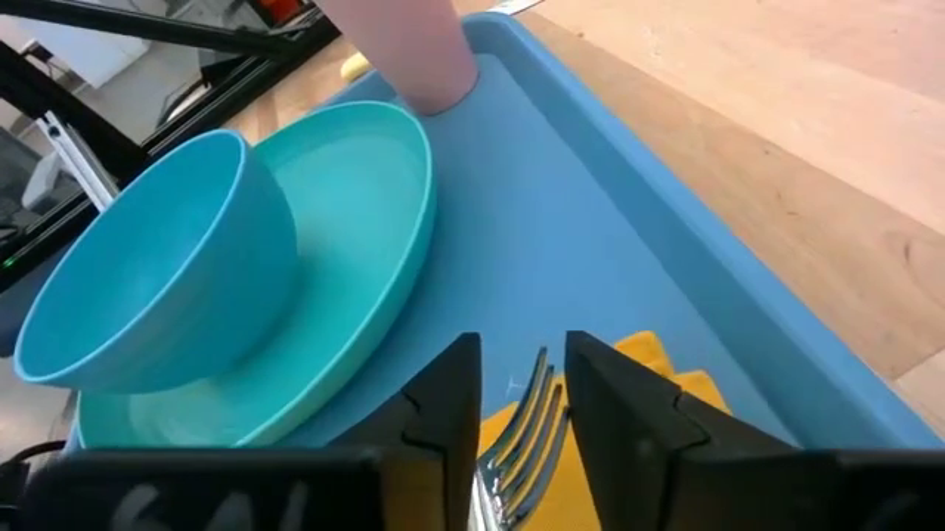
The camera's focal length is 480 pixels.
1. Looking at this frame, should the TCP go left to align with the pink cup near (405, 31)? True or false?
true
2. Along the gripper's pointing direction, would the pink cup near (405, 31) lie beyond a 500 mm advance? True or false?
false
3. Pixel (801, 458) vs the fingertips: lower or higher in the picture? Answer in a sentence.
Pixel (801, 458) is lower in the picture.
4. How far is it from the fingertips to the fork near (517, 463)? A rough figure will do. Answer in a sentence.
From the end effector fingertips to the fork near (517, 463) it is 55 mm.
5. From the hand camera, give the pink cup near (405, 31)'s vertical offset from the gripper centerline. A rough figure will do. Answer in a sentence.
Measured in the wrist cam image, the pink cup near (405, 31)'s vertical distance from the end effector's aim line is 88 mm up.
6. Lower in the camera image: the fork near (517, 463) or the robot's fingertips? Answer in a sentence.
In the camera image, the fork near (517, 463) appears lower than the robot's fingertips.
